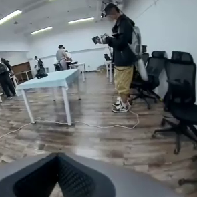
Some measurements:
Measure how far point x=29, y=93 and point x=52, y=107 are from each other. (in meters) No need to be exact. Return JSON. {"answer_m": 1.84}
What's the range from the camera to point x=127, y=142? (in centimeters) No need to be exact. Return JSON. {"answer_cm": 127}
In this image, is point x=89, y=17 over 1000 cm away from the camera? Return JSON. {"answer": false}
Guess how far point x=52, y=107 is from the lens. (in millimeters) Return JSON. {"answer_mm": 2148}
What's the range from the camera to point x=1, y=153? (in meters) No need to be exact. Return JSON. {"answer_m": 0.80}
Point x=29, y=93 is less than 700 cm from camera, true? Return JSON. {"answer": true}
